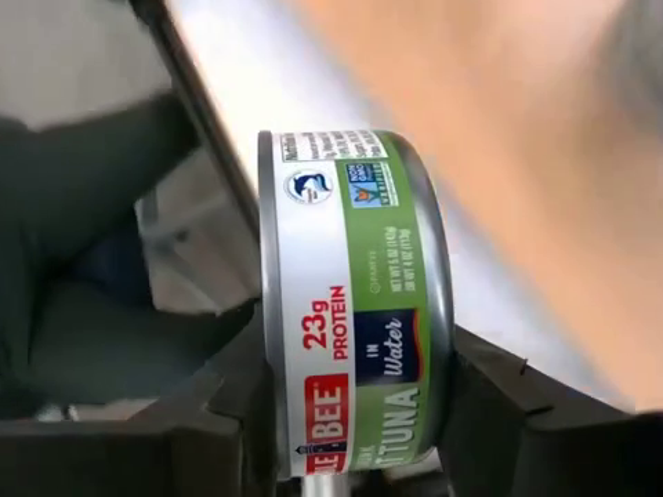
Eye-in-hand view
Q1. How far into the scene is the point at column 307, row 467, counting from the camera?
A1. 9.0 cm

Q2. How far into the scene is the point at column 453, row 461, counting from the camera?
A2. 8.5 cm

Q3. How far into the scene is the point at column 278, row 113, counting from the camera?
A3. 28.7 cm

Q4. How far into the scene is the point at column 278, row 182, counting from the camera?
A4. 8.6 cm

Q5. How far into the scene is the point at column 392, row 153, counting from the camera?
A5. 9.3 cm

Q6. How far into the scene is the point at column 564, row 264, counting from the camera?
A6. 21.3 cm

